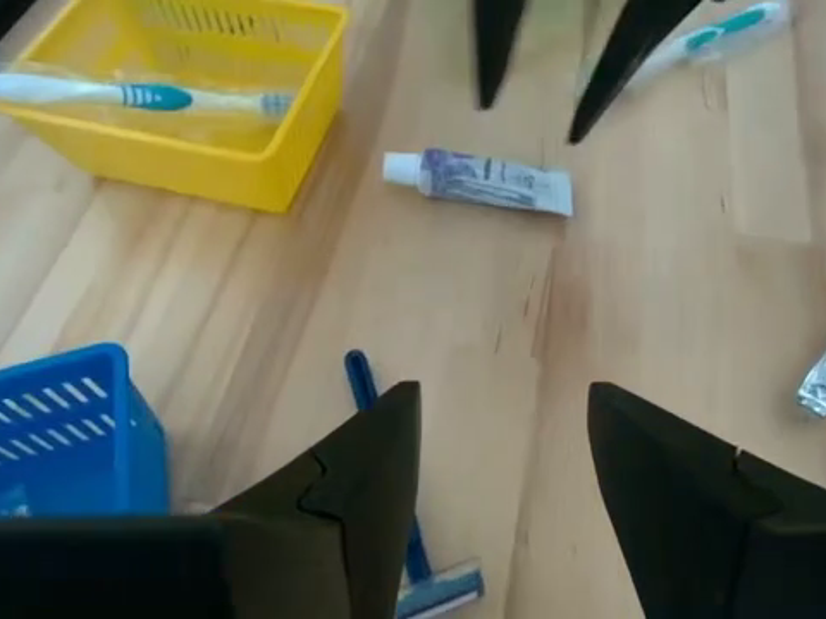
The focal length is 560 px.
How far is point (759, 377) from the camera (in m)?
0.254
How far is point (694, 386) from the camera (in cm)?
25.2
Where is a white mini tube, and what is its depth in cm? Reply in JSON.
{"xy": [449, 174], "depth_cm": 28.8}
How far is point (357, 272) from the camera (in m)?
0.282
